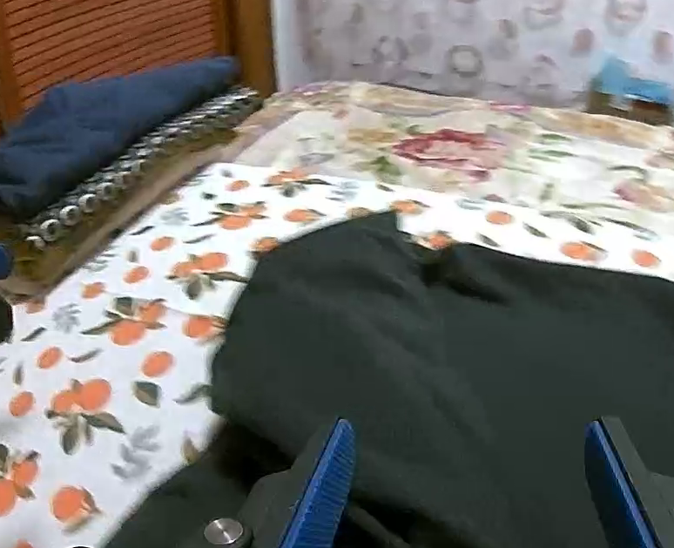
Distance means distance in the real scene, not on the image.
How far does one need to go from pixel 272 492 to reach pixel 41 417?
22.2cm

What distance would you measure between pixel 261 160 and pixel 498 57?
1222 millimetres

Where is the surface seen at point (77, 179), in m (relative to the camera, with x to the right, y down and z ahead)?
(-0.191, -0.066, 0.353)

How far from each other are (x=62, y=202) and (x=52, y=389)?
0.14 m

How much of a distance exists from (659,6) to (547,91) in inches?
21.11

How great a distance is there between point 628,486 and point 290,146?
1.08 m

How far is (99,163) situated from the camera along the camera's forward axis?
0.37 meters

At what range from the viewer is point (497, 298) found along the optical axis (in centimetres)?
25.2

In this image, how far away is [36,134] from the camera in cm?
33.6

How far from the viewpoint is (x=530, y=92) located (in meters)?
1.83

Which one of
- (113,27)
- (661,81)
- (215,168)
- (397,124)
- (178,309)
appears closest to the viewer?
(178,309)

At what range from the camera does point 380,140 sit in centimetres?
111.5

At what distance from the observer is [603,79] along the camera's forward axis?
161.4 centimetres

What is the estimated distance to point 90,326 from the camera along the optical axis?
305 mm

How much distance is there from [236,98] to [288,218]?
0.18 meters

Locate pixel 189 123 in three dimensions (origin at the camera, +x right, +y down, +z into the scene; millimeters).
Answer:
(-131, -126, 437)

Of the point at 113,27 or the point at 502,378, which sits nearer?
the point at 502,378

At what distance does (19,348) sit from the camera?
293 millimetres

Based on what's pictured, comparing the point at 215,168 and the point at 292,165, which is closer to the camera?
the point at 215,168

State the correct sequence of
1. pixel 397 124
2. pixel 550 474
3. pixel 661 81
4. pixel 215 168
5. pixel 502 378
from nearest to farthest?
pixel 550 474
pixel 502 378
pixel 215 168
pixel 397 124
pixel 661 81

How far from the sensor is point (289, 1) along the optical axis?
6.812ft

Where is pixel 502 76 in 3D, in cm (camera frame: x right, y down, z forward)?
(59.0, -74.9, 185.3)

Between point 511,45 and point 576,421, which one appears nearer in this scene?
point 576,421
